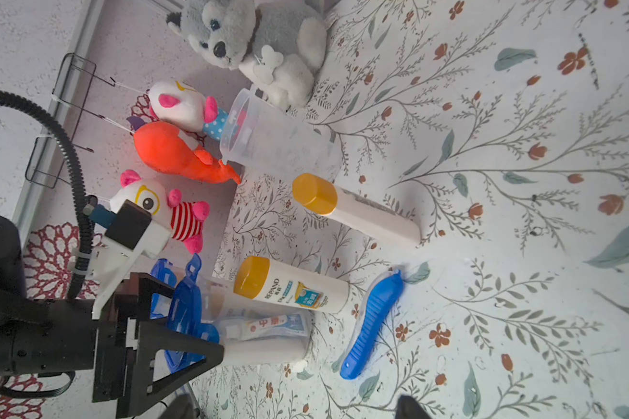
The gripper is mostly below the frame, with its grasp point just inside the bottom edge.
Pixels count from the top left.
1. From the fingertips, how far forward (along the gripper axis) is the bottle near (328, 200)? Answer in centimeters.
15.5 centimetres
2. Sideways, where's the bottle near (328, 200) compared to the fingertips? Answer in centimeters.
2.3 centimetres right
